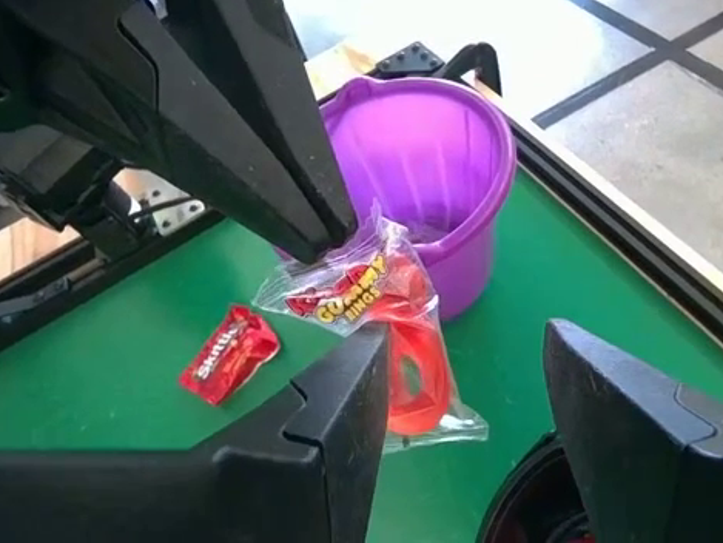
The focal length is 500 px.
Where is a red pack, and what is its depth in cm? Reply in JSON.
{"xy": [241, 347], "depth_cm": 41.0}
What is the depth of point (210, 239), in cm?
50.6
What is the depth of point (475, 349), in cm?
38.2
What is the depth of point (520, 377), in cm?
36.3
